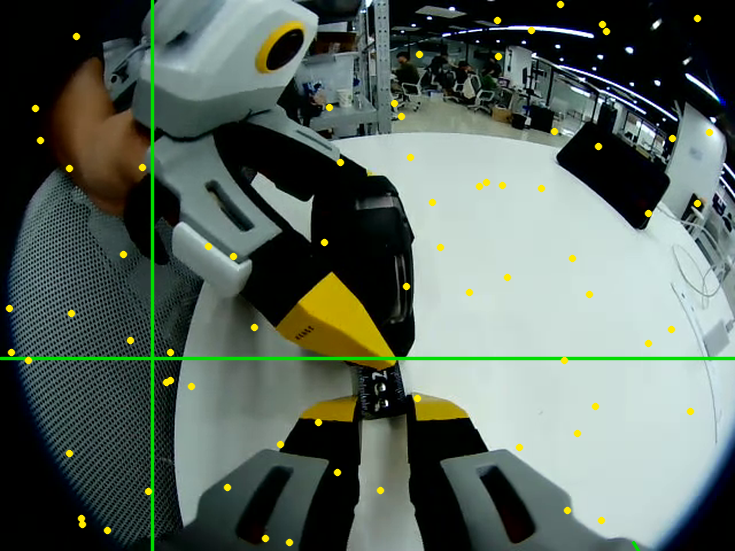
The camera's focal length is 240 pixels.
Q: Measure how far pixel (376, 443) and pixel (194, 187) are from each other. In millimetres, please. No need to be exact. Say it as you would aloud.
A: One hundred forty-four millimetres
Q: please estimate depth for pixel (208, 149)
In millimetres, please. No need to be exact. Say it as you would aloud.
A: Seventy-three millimetres
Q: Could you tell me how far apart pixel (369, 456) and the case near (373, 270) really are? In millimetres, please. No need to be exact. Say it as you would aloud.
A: Ninety-eight millimetres
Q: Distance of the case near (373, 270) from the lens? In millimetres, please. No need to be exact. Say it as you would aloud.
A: One hundred millimetres
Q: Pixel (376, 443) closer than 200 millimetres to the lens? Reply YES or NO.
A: YES
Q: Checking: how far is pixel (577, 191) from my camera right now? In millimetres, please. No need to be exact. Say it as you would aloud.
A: Two hundred eighty millimetres
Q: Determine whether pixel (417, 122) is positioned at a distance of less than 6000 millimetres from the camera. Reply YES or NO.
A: YES
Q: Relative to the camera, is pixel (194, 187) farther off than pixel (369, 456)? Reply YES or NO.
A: NO
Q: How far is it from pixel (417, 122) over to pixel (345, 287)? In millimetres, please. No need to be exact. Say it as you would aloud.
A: Three thousand four hundred fifty-eight millimetres
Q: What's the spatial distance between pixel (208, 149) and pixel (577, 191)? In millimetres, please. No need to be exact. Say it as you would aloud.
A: Four hundred sixty-two millimetres
